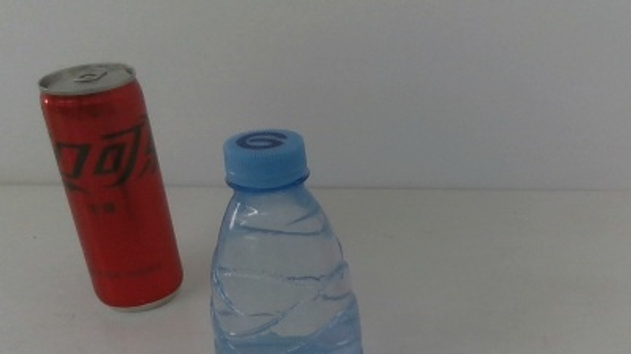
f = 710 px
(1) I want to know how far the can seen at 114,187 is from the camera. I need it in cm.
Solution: Roughly 43.1 cm.
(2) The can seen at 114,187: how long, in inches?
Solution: Best guess, 6.1 in.
